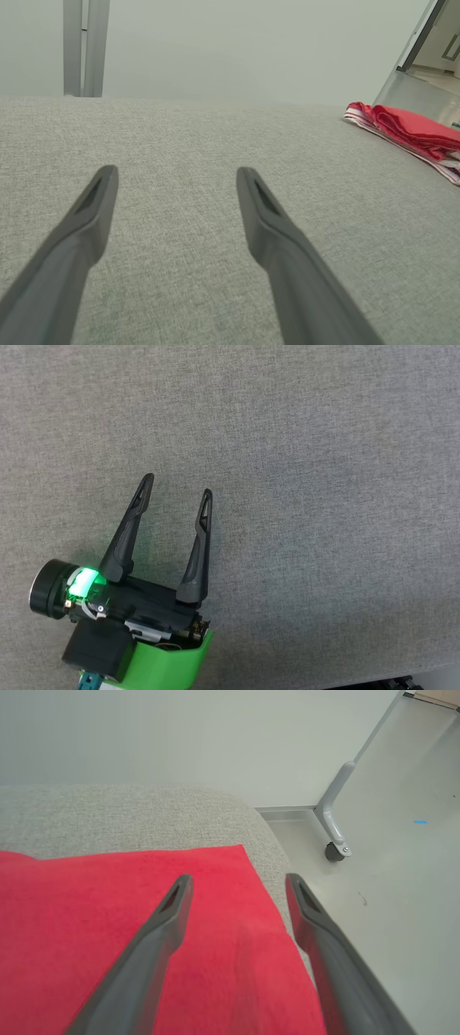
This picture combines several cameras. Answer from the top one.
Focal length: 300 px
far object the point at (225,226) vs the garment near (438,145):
The garment near (438,145)
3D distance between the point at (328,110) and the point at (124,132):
14 inches
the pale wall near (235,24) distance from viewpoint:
26 inches
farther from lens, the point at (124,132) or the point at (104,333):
The point at (124,132)
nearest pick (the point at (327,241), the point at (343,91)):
The point at (327,241)
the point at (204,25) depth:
24 inches
